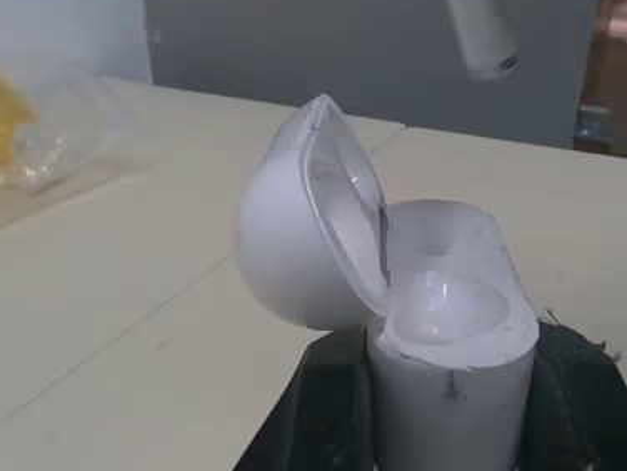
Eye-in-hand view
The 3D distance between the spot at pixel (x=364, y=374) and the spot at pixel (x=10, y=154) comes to 48.3 centimeters.
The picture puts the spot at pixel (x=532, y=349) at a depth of 7.4 centimeters.
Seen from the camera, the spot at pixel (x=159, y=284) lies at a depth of 37.4 centimeters.
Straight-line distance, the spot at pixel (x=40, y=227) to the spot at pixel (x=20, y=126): 11.0 centimeters.
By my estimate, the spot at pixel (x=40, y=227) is 44.2 centimeters from the camera.
